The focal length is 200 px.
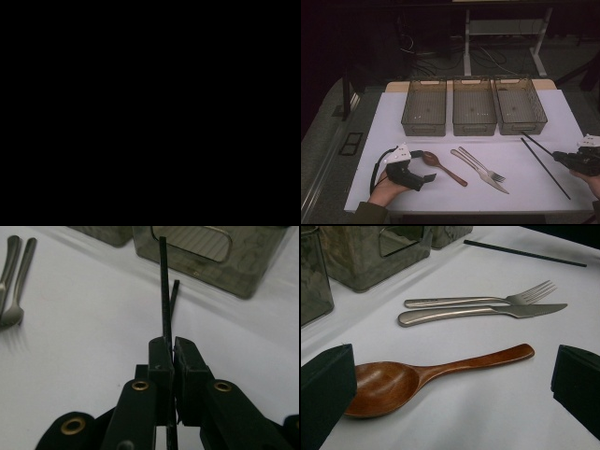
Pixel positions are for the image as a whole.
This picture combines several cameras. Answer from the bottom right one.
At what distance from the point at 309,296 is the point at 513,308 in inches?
8.57

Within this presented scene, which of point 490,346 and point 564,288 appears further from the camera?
point 564,288

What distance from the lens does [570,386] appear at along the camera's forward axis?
81mm

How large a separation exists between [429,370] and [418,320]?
0.065 metres

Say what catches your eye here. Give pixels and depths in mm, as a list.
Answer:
- brown wooden spoon [392,382]: 147 mm

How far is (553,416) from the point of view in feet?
0.542

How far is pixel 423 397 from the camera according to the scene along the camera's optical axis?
6.03 inches

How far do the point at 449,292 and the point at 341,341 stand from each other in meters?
0.143

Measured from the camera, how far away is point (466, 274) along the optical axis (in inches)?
12.00

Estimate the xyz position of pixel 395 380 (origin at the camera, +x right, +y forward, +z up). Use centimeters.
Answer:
(-4.1, 14.8, -3.2)

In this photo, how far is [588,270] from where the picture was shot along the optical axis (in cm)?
39.7

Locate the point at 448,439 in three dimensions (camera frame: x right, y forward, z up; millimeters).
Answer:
(-2, 136, -68)

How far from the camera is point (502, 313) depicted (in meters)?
0.245

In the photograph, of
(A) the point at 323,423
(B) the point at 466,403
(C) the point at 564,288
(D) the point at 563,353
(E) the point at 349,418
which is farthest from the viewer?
(C) the point at 564,288

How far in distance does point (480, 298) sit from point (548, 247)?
305mm

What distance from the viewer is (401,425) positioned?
136 mm

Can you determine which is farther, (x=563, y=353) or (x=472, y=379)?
(x=472, y=379)

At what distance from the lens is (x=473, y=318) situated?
0.764 ft
